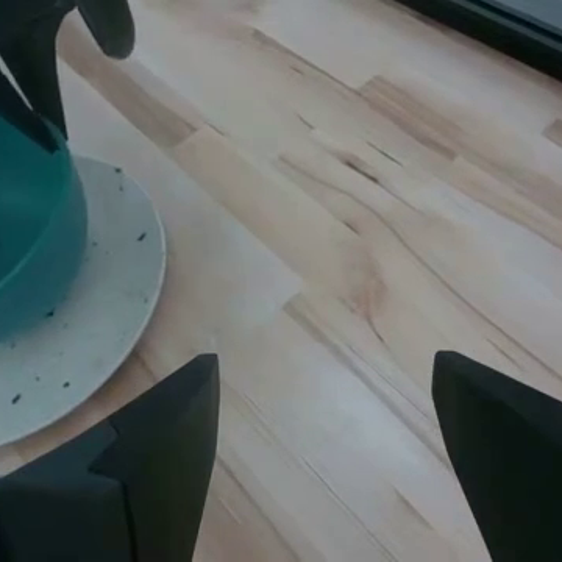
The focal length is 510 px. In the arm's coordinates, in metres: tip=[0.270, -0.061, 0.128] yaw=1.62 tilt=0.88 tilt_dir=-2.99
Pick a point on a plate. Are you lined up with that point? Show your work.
Plate: pixel (13, 367)
Spot straight below the gripper: (340, 479)
Gap right in the image ≈ -0.180 m
Gap up in the image ≈ 0.061 m
Image right, in the arm's axes = (cos(yaw), sin(yaw)) = (cos(1.62), sin(1.62)) = (-0.049, 0.999)
Image up, in the arm's axes = (-sin(yaw), cos(yaw)) = (-0.999, -0.049)
Move = gap right * image right + gap up * image up = -0.180 * (-0.049, 0.999) + 0.061 * (-0.999, -0.049) = (-0.052, -0.183) m
Target = tip + move = (0.270, -0.061) + (-0.052, -0.183) = (0.218, -0.244) m
Distance to move = sqrt((-0.052)^2 + (-0.183)^2) = 0.190 m
Lined up (within 0.02 m)? 0.190 >= 0.02, so no
